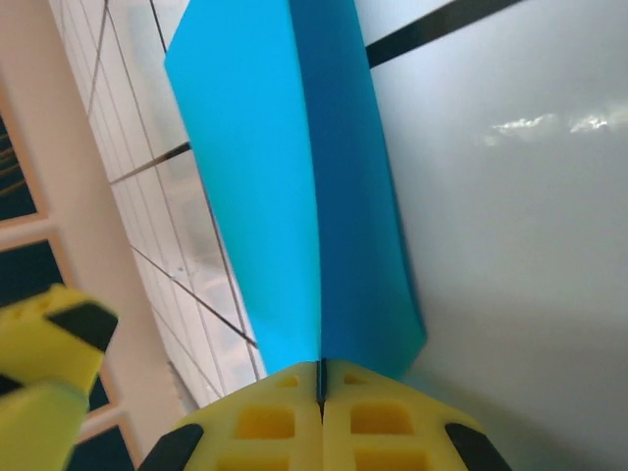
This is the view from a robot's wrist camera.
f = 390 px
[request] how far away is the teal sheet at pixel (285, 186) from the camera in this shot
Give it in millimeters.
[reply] 96mm.
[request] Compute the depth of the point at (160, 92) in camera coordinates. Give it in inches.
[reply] 7.8in.
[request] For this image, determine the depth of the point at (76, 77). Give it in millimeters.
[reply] 541mm.
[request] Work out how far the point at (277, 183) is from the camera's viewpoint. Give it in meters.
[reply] 0.099m.
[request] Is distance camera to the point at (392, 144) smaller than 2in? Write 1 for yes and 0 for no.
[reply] 0
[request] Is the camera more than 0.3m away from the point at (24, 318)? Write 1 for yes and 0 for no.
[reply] 0
